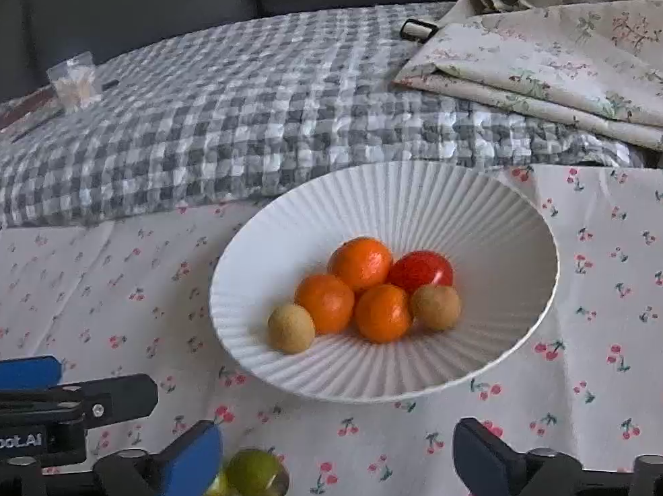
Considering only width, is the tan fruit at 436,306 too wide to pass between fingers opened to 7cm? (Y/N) N
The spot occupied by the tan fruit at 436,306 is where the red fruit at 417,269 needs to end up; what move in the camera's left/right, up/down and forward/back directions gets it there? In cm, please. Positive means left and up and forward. [-0.6, -2.2, -2.5]
